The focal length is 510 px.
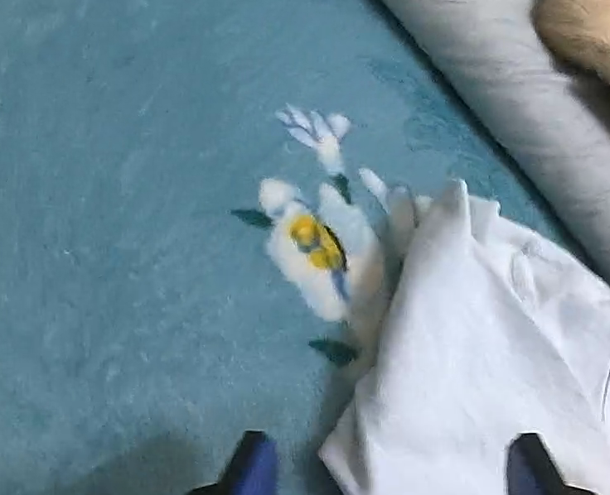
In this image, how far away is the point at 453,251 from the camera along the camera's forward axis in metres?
0.194

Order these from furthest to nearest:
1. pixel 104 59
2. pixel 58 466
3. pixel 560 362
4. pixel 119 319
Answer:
pixel 560 362 > pixel 104 59 > pixel 119 319 > pixel 58 466

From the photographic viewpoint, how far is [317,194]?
19.6 cm

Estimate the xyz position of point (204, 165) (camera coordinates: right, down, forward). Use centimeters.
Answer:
(-3.5, -2.9, 17.4)

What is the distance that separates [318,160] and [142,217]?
0.077m

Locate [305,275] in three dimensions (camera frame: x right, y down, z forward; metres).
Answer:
(0.000, 0.010, 0.181)

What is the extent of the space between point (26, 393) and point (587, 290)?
26.1cm

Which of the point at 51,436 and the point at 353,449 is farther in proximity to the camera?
the point at 353,449

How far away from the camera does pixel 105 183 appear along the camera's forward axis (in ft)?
0.502

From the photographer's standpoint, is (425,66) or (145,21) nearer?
(145,21)

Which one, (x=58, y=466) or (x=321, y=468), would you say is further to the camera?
(x=321, y=468)

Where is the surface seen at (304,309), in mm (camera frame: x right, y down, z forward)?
(0, 22, 176)

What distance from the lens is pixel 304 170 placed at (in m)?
0.197

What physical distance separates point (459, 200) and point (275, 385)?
10.3 cm

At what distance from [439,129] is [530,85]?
61 mm

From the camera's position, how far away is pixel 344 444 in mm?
156

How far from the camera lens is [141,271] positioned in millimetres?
151

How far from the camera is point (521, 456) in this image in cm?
9.3

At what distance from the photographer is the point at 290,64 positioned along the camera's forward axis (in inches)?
8.34

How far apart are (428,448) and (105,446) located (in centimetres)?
11.0

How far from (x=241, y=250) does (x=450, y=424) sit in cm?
10.1

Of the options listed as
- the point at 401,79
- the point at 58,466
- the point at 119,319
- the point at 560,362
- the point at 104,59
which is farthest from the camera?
the point at 401,79

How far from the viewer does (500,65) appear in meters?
0.250
